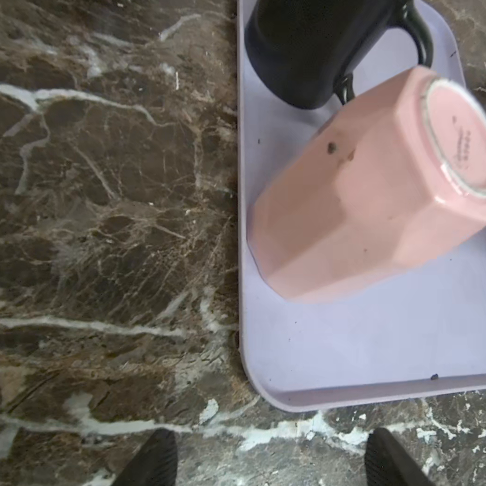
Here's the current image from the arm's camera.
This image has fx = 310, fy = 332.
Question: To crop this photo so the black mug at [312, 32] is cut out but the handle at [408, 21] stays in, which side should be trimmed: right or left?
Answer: left

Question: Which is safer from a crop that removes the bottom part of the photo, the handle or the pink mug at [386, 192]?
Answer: the handle

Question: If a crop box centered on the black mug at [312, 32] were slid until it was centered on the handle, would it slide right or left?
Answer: right

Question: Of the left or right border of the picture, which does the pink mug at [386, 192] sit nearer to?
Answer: right

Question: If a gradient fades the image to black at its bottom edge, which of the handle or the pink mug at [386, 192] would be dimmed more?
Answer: the pink mug

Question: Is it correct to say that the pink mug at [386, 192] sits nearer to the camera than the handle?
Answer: yes

